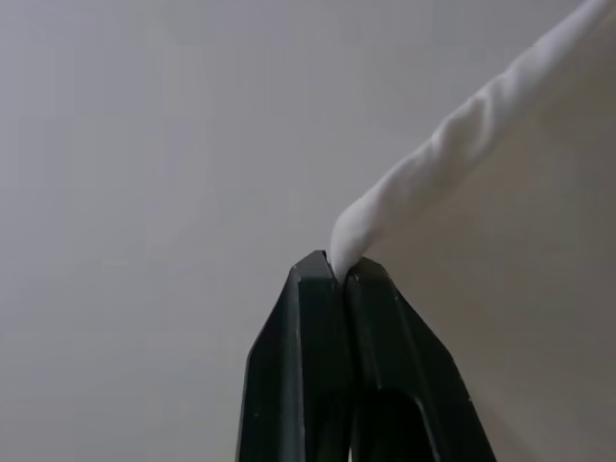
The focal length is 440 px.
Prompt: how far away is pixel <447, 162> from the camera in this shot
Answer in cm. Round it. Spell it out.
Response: Nine centimetres.

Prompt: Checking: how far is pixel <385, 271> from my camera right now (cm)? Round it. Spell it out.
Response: Eight centimetres.

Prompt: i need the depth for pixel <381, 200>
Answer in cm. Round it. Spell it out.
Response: Eight centimetres.

